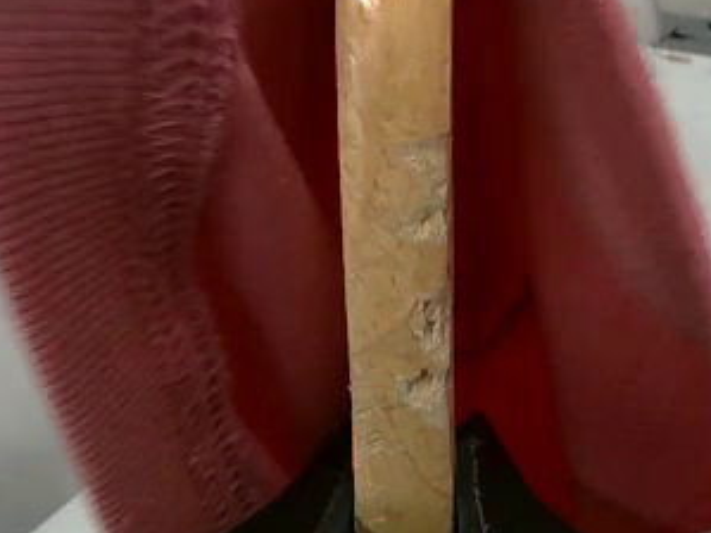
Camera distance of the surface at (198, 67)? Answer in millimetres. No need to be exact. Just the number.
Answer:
99
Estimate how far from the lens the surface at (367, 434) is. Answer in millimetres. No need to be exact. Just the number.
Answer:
100
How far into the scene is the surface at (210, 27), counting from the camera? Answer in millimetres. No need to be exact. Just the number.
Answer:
98
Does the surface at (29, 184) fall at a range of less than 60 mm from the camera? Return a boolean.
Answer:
False
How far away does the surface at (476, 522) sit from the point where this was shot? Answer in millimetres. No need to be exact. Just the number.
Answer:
98
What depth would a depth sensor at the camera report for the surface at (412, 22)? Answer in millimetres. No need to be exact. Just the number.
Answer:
91
